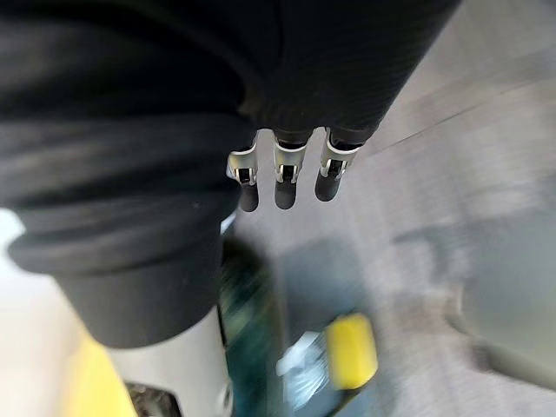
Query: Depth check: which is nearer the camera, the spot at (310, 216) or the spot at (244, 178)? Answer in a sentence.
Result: When the spot at (310, 216) and the spot at (244, 178) are compared by distance to the camera, the closer is the spot at (244, 178).
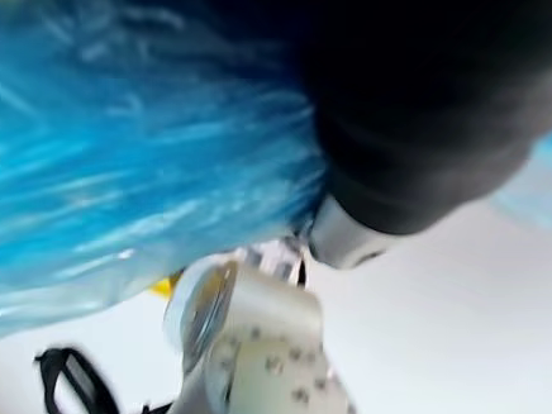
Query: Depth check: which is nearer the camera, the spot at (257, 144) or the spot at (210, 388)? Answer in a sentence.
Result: When the spot at (257, 144) and the spot at (210, 388) are compared by distance to the camera, the closer is the spot at (257, 144).
